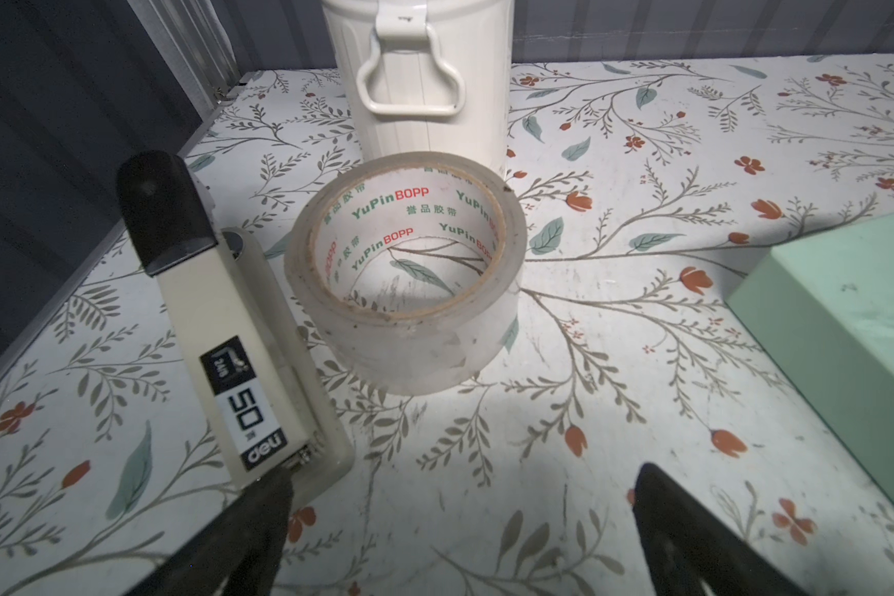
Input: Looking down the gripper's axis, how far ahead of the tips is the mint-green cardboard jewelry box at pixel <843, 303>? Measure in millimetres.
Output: Roughly 46 millimetres ahead of the tips.
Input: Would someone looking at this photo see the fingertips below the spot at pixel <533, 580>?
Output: No.
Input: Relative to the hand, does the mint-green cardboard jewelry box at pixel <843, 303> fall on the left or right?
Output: Confirmed: right.
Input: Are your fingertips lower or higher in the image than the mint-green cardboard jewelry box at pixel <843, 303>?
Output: The fingertips are lower in the image.
